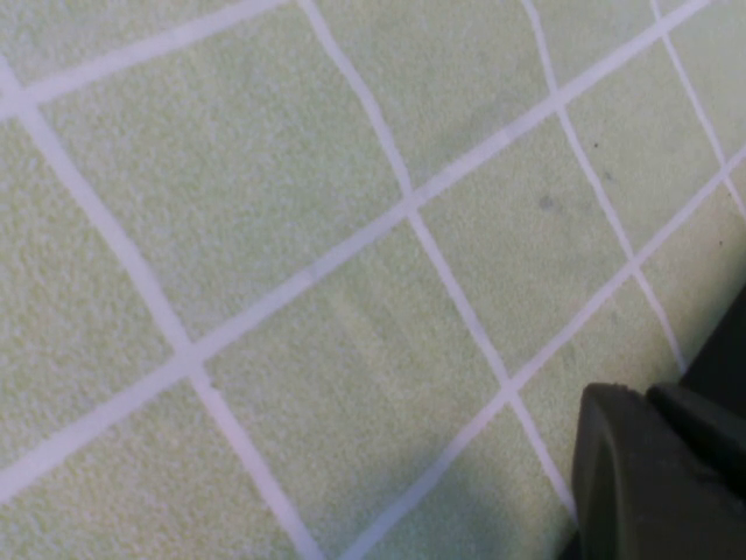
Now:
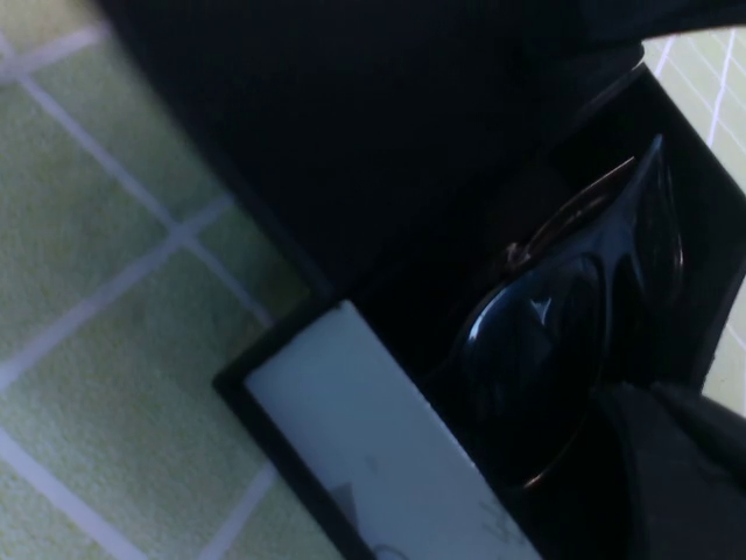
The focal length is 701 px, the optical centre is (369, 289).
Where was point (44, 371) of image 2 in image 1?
[391, 537]
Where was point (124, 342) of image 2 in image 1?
[451, 509]
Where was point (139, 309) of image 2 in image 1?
[466, 474]
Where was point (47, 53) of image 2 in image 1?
[435, 181]
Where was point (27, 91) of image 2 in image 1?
[414, 228]
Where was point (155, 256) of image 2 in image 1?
[486, 415]
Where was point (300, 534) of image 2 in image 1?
out of view
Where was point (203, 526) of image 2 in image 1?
out of view
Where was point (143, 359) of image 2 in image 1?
[463, 528]
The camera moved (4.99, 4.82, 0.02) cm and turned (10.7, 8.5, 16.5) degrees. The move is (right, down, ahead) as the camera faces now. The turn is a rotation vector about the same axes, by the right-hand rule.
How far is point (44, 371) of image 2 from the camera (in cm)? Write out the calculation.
In image 1: (391, 537)
Lens distortion: small
With the camera's turn undone = (391, 537) rotated by (-10.7, -8.5, -16.5) degrees = (381, 691)
Disparity in x = 381 - 44 = 337 px
Pixels from centre = 381 - 369 = 12 px
Depth = (focal length × move right - pixels from centre × move ahead) / disparity = (701 × 4.99 - 12 × 0.02) / 337 = (3497.99 - 0.24) / 337 = 3497.75 / 337 = 10.4 cm
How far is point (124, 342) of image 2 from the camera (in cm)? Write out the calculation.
In image 1: (451, 509)
Lens distortion: small
With the camera's turn undone = (451, 509) rotated by (-10.7, -8.5, -16.5) degrees = (432, 637)
Disparity in x = 432 - 124 = 308 px
Pixels from centre = 432 - 369 = 63 px
Depth = (focal length × move right - pixels from centre × move ahead) / disparity = (701 × 4.99 - 63 × 0.02) / 308 = (3497.99 - 1.26) / 308 = 3496.73 / 308 = 11.4 cm
